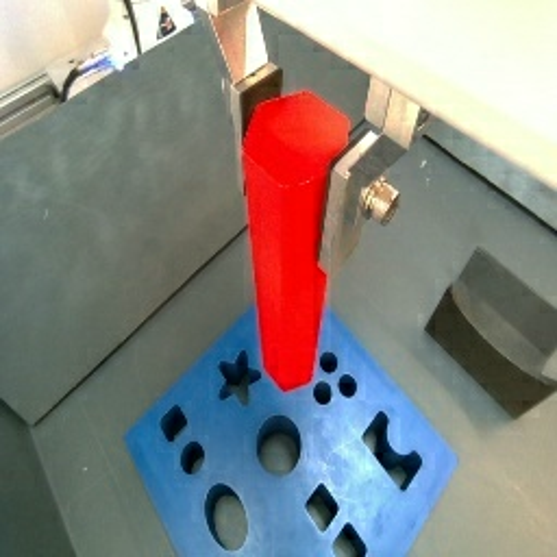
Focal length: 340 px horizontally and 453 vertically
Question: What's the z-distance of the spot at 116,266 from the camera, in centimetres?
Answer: about 40.9 cm

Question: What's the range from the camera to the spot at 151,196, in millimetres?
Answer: about 418 mm

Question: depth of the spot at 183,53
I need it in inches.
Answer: about 16.0 in

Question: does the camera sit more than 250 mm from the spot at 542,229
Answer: yes

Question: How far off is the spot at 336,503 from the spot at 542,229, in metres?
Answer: about 0.436 m

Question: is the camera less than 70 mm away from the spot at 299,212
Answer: no

